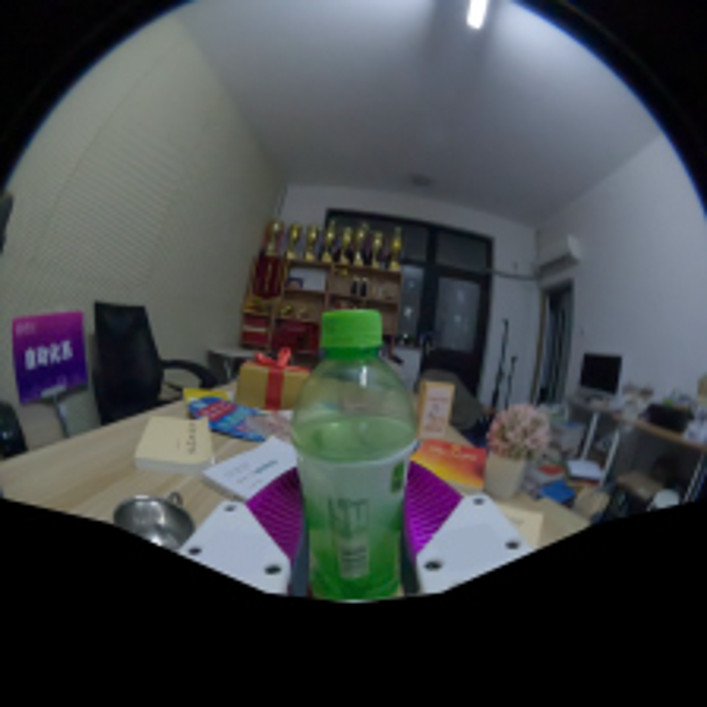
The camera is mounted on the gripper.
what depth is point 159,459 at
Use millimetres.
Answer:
Estimated at 292 millimetres.
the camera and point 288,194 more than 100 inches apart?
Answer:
Yes
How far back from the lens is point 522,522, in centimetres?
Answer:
Roughly 25.1 centimetres from the viewpoint.
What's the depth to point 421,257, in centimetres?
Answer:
Depth: 339.9 centimetres.
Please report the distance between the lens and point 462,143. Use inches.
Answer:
Roughly 77.4 inches.
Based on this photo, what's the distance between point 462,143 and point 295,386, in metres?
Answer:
~2.768 metres
